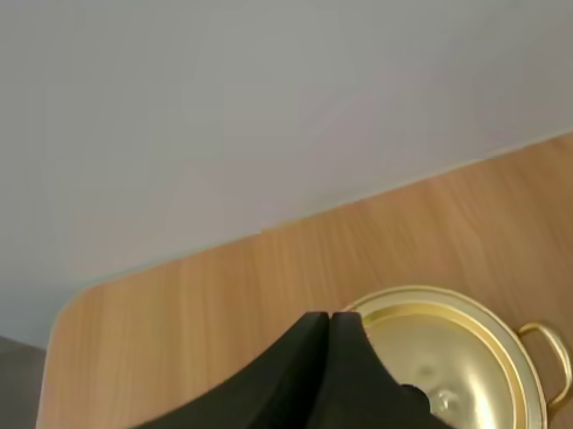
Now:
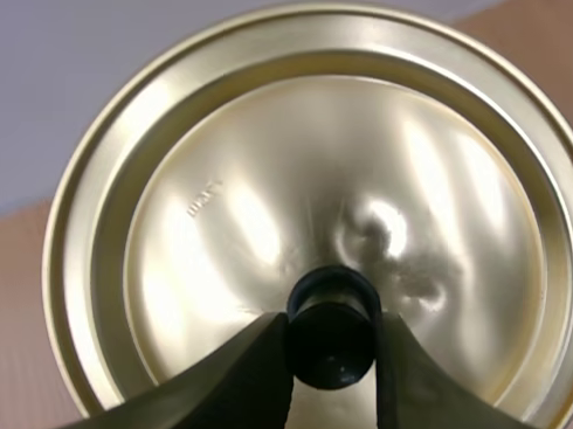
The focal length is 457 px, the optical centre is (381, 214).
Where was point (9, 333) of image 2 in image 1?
[122, 357]
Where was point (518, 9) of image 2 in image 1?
[539, 157]
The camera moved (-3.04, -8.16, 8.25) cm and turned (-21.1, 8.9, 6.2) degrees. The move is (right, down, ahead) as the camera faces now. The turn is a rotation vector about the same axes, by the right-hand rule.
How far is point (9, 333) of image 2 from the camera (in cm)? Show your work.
Match in image 1: (122, 357)
Lens distortion: small
Without the rotation = (122, 357) rotated by (21.1, -8.9, -6.2) degrees = (47, 222)
Parallax in y = 222 - 333 = -111 px
Pixels from centre = 222 - 214 = 8 px
Depth = (focal length × move down - pixels from centre × move ahead) / parallax = (457 × (-8.16) - 8 × 8.25) / (-111) = (-3729.12 - 66) / (-111) = -3795.12 / (-111) = 34.2 cm
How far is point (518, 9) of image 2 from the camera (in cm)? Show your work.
Match in image 1: (539, 157)
Lens distortion: small
Without the rotation = (539, 157) rotated by (21.1, -8.9, -6.2) degrees = (460, -40)
Parallax in x = 460 - 518 = -58 px
Pixels from centre = 460 - 381 = 79 px
Depth = (focal length × move right - pixels from centre × move ahead) / parallax = (457 × (-3.04) - 79 × 8.25) / (-58) = (-1389.28 - 651.75) / (-58) = -2041.03 / (-58) = 35.2 cm
